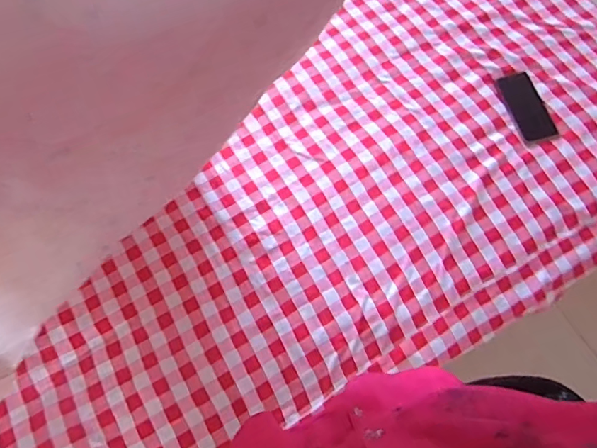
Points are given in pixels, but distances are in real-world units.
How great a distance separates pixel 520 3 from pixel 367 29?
35.8cm

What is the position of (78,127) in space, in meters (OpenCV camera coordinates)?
(-0.145, -0.064, 0.306)

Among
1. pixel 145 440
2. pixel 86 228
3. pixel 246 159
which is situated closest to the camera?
pixel 86 228

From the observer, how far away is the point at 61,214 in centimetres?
42.6

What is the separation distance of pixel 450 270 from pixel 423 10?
1.994ft

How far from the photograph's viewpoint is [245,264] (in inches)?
36.43

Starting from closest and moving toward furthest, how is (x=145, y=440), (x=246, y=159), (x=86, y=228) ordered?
(x=86, y=228)
(x=145, y=440)
(x=246, y=159)

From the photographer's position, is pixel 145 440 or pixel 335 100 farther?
pixel 335 100

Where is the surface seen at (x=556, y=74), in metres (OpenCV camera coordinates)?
(0.553, -0.323, 1.014)

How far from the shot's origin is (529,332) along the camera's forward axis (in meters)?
1.26

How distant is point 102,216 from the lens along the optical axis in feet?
1.53

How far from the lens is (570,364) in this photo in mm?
1258

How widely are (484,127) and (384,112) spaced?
8.18 inches

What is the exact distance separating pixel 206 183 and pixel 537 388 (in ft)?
2.22

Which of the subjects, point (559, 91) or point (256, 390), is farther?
point (559, 91)

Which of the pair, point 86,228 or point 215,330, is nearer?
point 86,228

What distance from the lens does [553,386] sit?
49.5 cm

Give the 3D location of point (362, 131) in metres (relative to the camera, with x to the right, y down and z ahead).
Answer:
(0.134, -0.198, 0.999)

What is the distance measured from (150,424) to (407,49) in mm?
907

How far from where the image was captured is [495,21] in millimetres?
1065

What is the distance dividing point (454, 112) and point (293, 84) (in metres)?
0.35

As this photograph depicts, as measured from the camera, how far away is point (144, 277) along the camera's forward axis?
91.5cm

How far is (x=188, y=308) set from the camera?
901 millimetres
